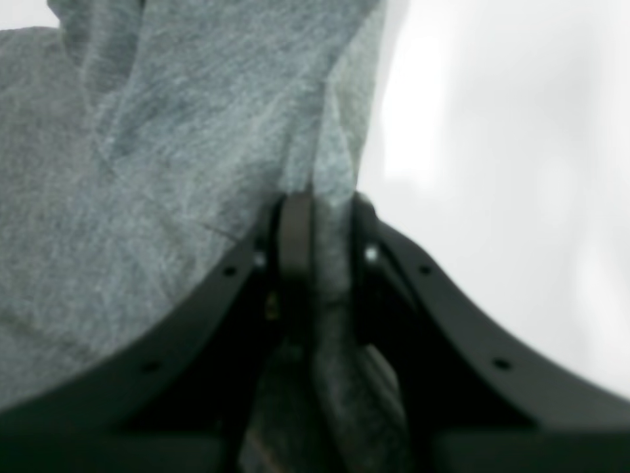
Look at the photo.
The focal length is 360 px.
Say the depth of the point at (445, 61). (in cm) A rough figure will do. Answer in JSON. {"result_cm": 14}
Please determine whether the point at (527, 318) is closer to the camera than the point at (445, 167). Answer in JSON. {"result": true}
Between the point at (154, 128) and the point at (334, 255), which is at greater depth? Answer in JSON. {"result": "point at (154, 128)"}
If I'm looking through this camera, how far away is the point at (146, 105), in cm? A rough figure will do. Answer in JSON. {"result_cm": 15}
